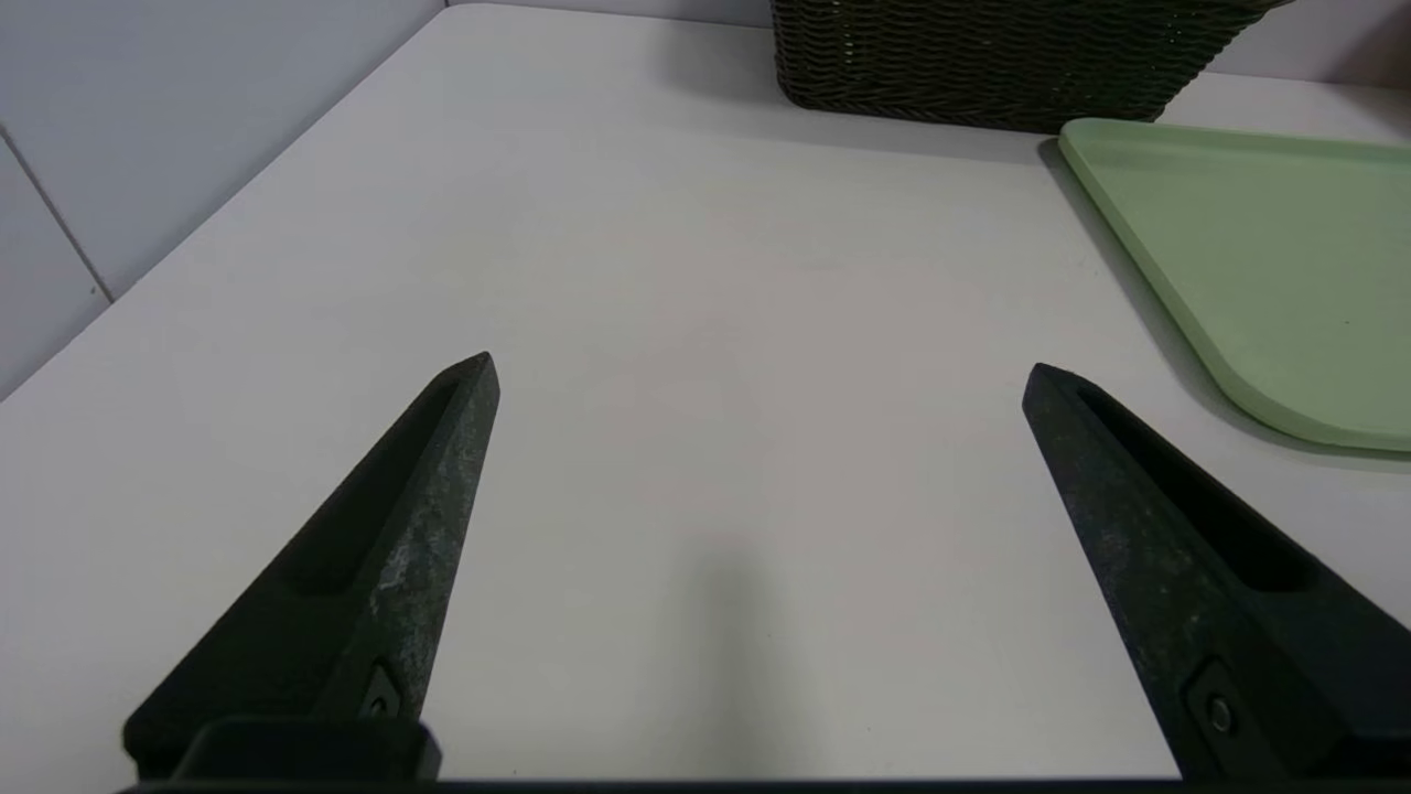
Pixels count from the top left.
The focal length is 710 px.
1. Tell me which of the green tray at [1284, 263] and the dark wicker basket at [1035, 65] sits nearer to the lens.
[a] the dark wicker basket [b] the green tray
[b] the green tray
